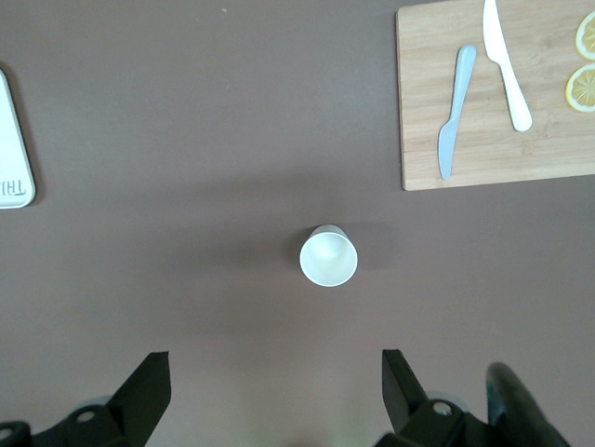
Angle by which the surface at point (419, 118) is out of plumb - 88 deg
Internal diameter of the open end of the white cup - 3 inches
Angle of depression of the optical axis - 76 deg
